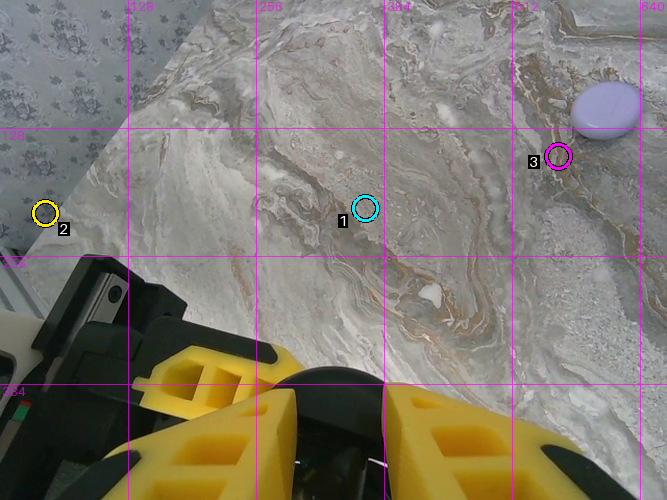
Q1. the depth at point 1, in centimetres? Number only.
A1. 40.0

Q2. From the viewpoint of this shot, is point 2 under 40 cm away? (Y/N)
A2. N.

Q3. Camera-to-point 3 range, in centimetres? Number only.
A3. 34.4

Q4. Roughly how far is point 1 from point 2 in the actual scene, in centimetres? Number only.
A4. 54.1

